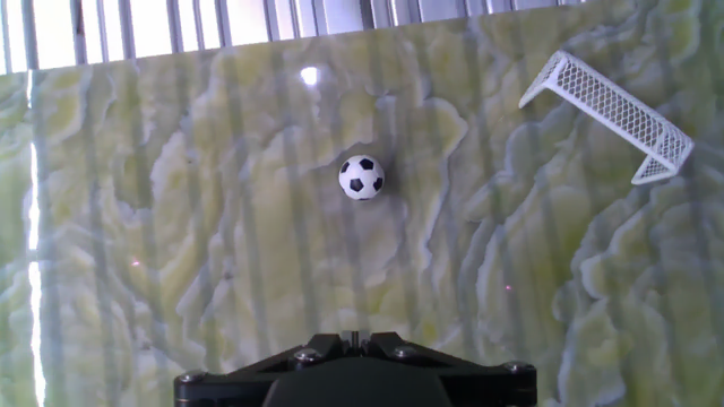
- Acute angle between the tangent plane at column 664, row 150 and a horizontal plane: 17°
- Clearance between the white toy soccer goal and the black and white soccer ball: 11 centimetres
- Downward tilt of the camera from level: 85°
